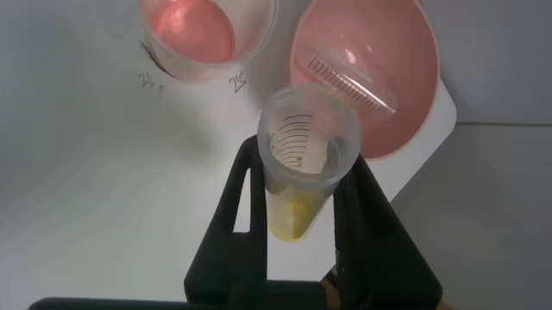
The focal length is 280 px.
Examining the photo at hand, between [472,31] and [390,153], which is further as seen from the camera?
[472,31]

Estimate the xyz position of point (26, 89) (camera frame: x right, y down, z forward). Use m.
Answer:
(-0.191, -0.053, 0.214)

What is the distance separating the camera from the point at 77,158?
0.23m

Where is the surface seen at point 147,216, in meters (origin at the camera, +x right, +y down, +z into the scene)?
(-0.116, 0.054, 0.258)

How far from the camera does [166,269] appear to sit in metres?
0.27

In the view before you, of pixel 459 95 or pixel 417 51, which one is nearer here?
pixel 417 51

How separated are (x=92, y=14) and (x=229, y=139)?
0.494 feet

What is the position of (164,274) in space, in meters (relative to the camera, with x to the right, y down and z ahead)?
(-0.106, 0.113, 0.270)

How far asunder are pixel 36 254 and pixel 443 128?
0.46m

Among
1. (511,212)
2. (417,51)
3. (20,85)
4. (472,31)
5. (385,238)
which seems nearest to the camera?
(385,238)

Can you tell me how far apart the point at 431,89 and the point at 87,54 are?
0.30 m

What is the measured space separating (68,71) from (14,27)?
0.141 feet

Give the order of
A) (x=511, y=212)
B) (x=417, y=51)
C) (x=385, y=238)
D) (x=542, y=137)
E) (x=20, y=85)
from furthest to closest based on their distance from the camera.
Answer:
(x=511, y=212) > (x=542, y=137) > (x=417, y=51) > (x=20, y=85) > (x=385, y=238)

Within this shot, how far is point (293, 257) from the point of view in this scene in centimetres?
31.8

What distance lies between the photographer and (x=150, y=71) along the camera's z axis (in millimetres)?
242

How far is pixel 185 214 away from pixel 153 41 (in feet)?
0.52

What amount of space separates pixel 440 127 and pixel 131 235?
38.6 centimetres

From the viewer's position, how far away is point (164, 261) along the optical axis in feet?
0.88

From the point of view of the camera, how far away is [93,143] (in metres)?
0.23

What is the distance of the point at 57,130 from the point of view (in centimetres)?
22.5

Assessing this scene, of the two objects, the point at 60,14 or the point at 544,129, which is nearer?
the point at 60,14

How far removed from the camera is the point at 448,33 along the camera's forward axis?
308 mm

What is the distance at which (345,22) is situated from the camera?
263 millimetres
